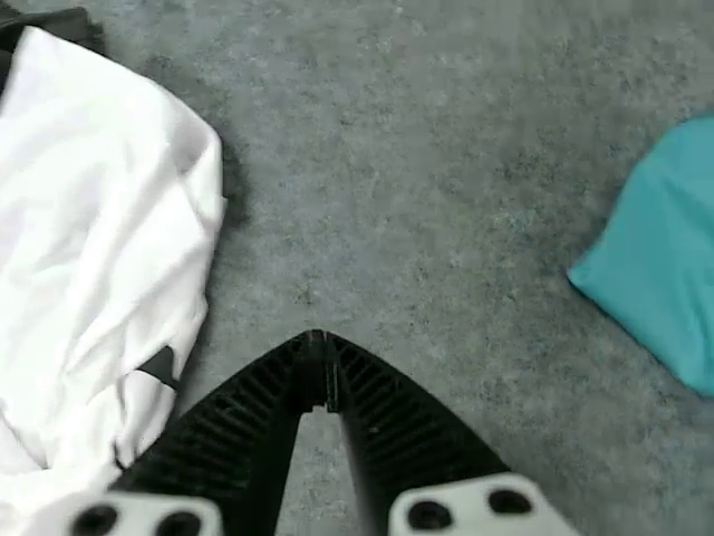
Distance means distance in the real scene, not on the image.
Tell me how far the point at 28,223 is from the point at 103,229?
0.135 feet

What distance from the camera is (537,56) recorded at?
0.279 metres

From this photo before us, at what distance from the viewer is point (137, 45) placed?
283 millimetres

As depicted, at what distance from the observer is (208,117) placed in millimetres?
282

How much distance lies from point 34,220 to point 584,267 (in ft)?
0.937

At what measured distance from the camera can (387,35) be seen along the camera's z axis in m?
0.282

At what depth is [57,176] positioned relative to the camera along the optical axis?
9.92 inches

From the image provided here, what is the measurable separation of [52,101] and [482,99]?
22.2 cm

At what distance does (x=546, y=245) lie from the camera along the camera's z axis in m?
0.277

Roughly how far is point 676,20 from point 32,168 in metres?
0.349

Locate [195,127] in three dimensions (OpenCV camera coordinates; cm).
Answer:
(-7.5, -6.9, 26.0)

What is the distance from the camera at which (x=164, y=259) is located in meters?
0.248

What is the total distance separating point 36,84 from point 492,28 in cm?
24.0

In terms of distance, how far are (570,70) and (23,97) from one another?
0.286m

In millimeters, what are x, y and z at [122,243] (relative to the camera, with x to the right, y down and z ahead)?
(-107, -9, 247)

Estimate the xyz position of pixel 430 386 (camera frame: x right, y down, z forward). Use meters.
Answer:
(0.048, 0.068, 0.278)

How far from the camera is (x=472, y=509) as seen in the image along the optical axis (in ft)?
0.240

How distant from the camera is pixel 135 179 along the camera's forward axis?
24.3 cm
